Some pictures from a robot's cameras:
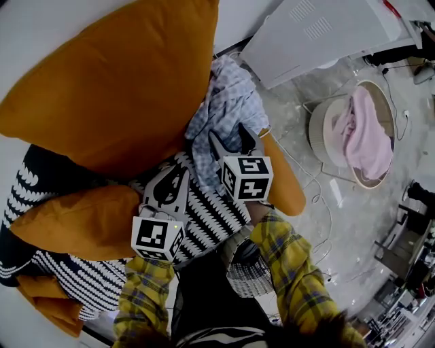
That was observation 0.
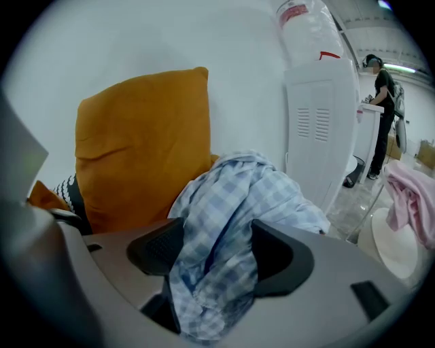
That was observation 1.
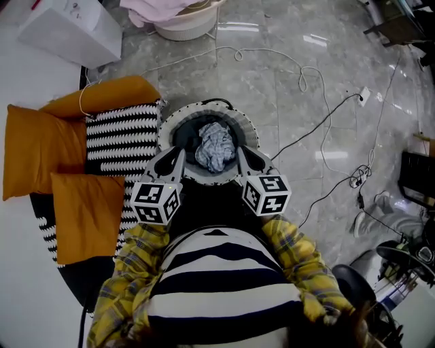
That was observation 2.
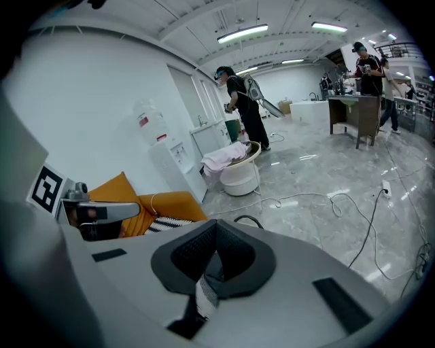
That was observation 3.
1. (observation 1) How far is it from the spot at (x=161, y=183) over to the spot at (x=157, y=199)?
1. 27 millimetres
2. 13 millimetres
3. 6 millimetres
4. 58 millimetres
1
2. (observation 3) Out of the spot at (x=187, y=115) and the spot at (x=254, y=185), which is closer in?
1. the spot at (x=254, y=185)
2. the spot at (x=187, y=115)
1
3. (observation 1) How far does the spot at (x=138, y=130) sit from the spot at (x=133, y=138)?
15 millimetres
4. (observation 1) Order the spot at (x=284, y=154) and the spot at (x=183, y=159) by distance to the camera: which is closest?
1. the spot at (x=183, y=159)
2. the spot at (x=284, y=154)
1
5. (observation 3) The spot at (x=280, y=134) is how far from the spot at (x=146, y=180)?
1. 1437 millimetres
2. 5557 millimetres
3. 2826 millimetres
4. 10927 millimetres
3
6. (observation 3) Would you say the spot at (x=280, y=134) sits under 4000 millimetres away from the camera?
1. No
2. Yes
2
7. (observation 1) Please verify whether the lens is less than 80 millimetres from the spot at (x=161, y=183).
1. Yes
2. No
2
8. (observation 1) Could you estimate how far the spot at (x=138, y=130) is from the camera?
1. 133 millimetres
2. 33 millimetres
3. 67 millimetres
1
